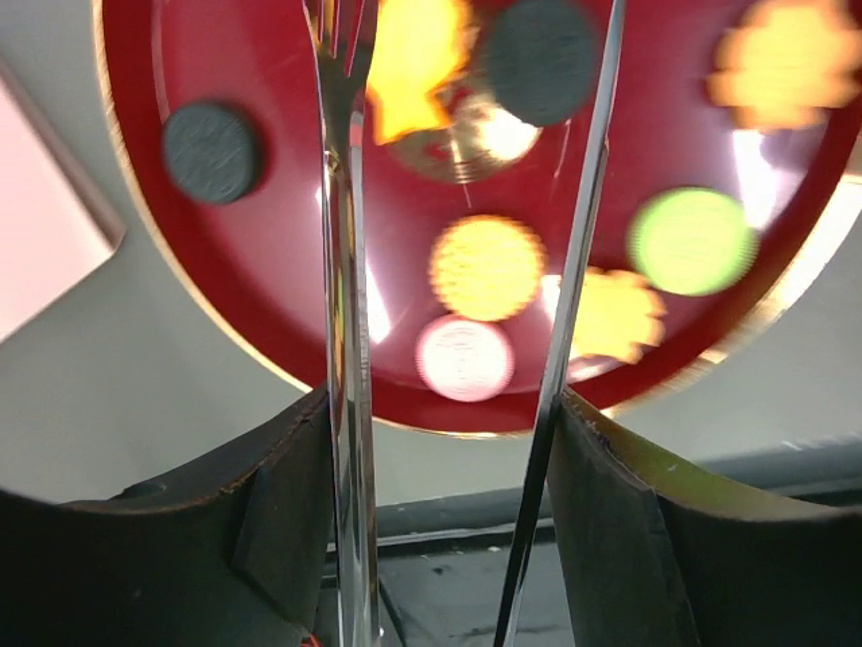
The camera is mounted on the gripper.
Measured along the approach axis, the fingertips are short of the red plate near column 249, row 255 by 11.5cm.
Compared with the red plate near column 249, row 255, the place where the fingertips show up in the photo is lower.
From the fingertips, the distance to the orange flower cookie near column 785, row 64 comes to 16.6cm.
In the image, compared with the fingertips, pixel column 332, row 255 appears higher.
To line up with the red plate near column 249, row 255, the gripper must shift left.
